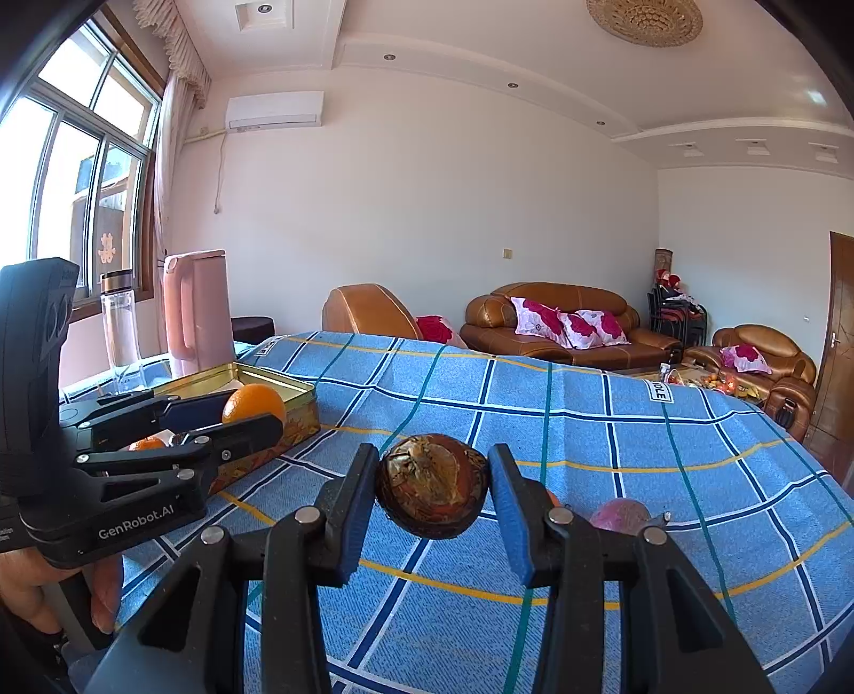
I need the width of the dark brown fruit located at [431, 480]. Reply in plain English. To fit around the dark brown fruit located at [431, 480], the fingers should spread 38 mm.
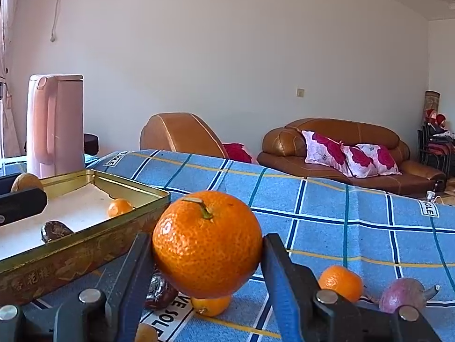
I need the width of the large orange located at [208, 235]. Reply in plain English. To fit around the large orange located at [208, 235], the fingers should spread 42 mm.
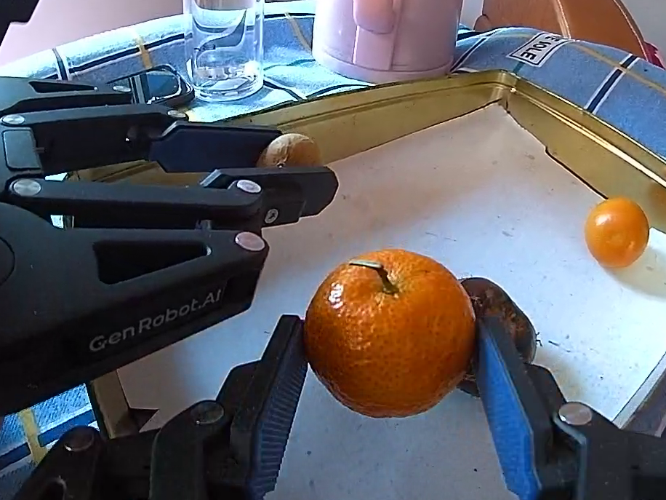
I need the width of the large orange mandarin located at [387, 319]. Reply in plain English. To fit around the large orange mandarin located at [387, 319], the fingers should spread 42 mm.
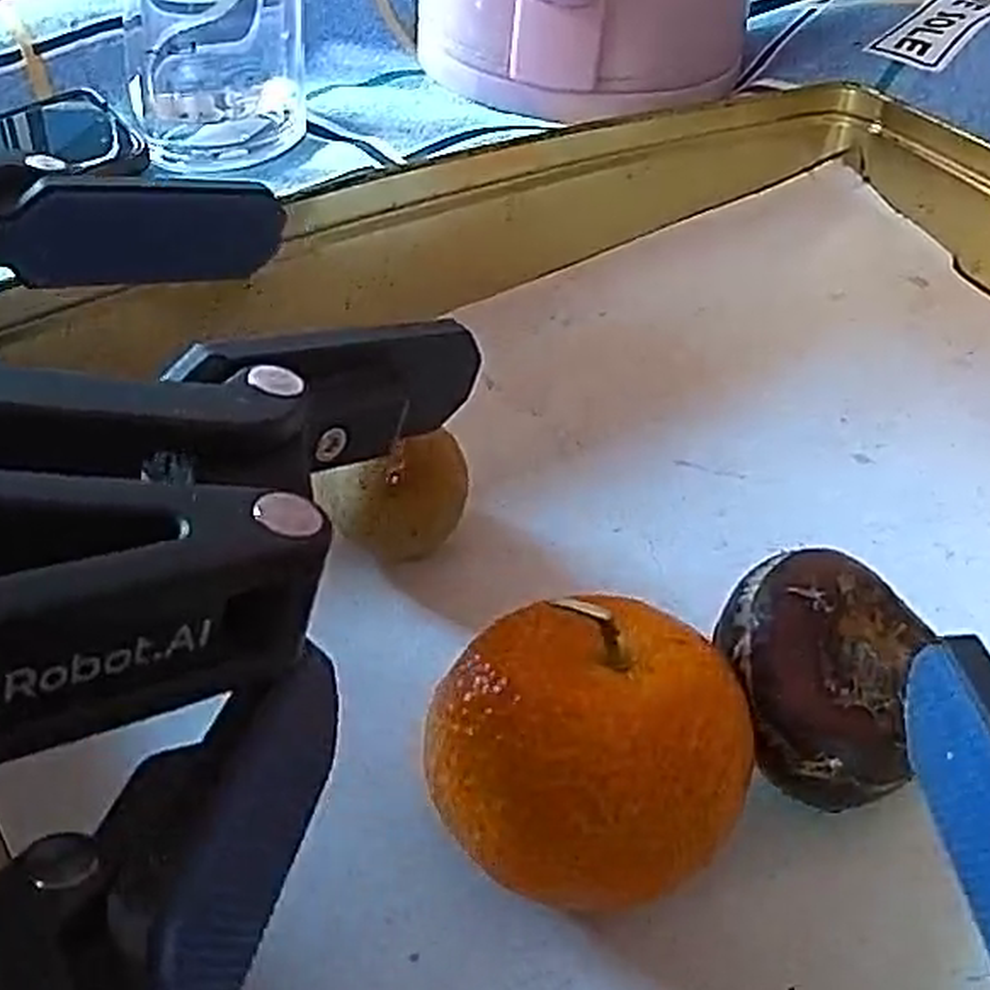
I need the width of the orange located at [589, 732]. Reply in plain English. To fit around the orange located at [589, 732], the fingers should spread 45 mm.
